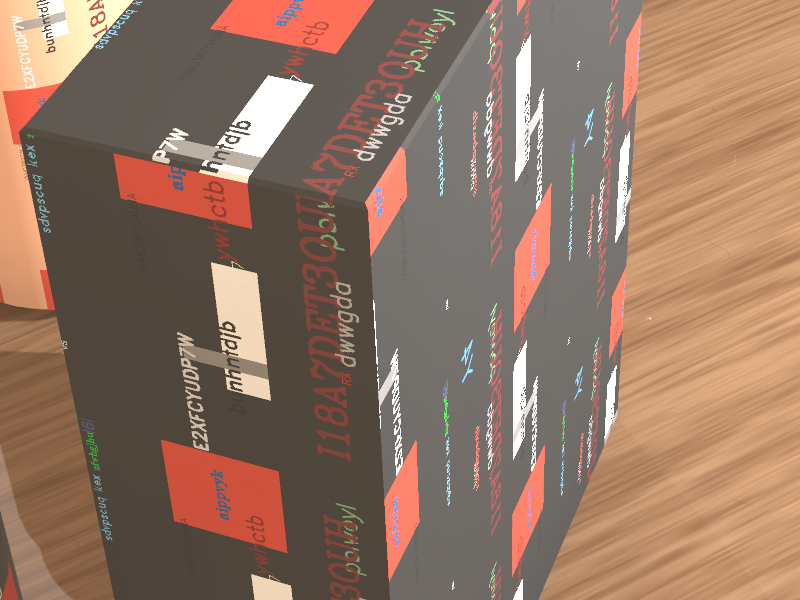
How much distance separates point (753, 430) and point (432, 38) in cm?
24.7

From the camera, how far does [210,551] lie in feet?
1.248

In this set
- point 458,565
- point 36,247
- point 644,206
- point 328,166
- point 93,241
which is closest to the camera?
point 328,166

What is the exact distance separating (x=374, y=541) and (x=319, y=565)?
0.017m

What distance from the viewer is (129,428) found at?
0.365 m

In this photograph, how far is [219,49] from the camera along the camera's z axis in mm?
338

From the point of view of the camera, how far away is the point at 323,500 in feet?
1.170

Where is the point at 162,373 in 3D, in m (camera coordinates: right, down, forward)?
(-0.043, 0.013, 0.350)

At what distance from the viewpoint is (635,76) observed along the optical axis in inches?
18.67

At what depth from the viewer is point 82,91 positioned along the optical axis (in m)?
0.330

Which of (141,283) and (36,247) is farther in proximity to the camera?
(36,247)

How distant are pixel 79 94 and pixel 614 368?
242mm

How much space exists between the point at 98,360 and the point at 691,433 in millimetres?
241

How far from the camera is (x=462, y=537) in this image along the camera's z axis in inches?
16.24

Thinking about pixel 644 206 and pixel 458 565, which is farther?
pixel 644 206

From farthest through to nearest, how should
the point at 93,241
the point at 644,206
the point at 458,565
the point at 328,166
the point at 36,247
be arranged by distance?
the point at 644,206 > the point at 36,247 > the point at 458,565 > the point at 93,241 > the point at 328,166

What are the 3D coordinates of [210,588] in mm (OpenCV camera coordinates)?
(-38, 58, 389)

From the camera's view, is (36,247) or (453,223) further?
(36,247)

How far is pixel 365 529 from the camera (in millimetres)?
358

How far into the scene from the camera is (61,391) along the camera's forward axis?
57.2 cm

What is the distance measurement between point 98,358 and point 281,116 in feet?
0.206

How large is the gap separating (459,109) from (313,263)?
0.141ft

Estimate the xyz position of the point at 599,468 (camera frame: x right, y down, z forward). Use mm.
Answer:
(56, 47, 542)
